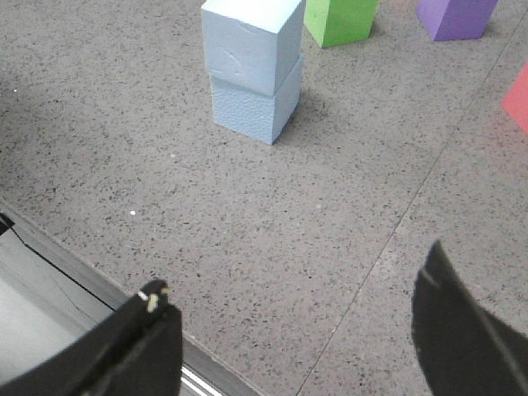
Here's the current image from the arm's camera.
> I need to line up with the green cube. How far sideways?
Right: 5.1 centimetres.
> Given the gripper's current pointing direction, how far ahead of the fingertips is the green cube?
~39.6 centimetres.
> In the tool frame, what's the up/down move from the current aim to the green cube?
Up: 8.0 centimetres.
